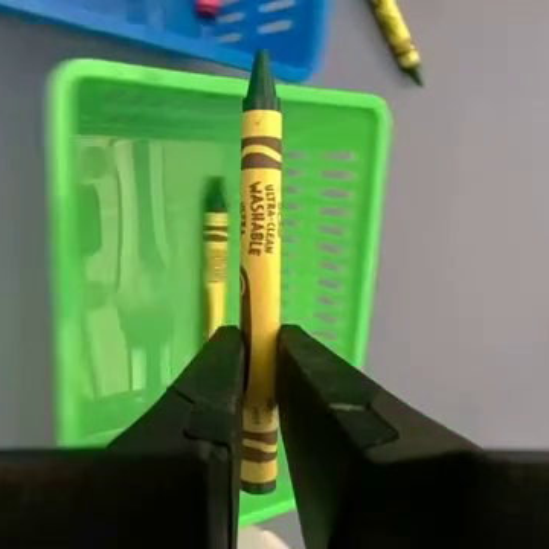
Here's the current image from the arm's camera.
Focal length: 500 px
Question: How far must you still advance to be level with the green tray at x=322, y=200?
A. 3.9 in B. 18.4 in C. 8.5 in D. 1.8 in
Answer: A

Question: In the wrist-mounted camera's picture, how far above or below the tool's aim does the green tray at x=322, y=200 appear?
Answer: up by 0.5 in

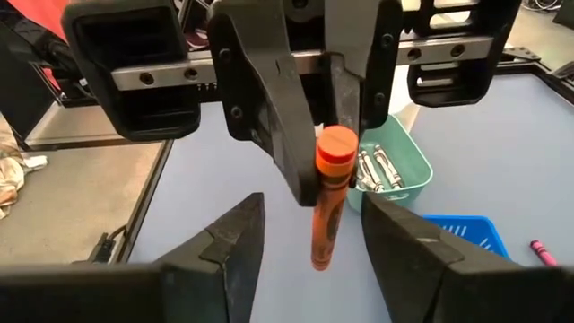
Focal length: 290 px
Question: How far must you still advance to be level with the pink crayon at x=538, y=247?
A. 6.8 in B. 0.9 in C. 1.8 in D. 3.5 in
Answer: A

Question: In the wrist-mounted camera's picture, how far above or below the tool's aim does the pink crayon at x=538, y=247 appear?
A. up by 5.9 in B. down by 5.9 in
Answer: B

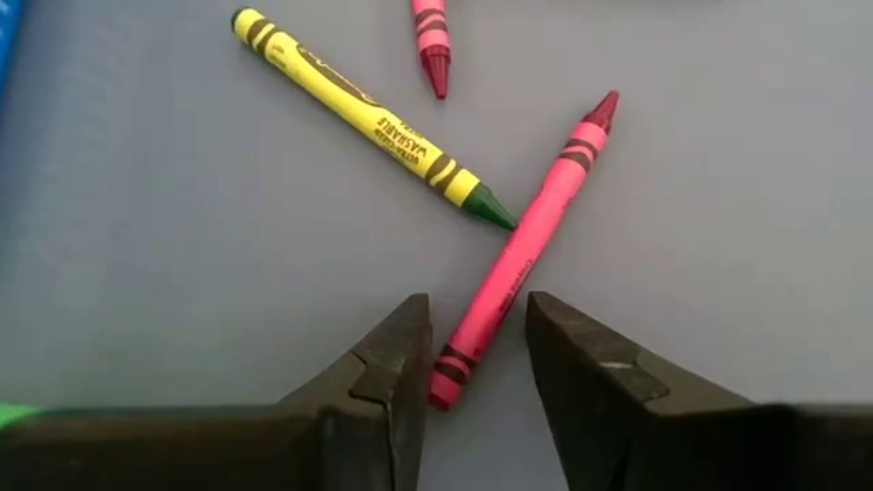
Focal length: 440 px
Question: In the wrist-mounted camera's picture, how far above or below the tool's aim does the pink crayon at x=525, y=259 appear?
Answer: up by 0.6 in

